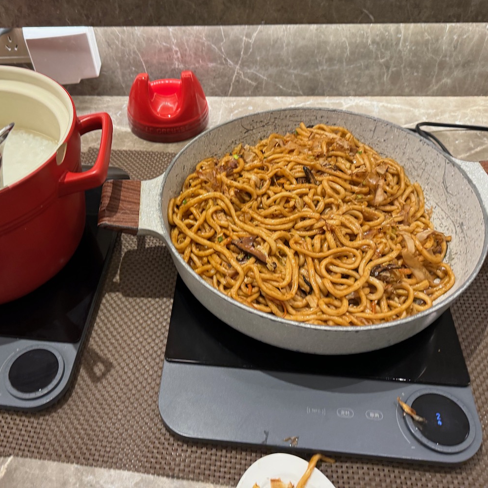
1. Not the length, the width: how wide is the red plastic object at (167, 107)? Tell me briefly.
Probably around 4.6 in.
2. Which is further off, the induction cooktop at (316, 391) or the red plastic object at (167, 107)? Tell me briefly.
the red plastic object
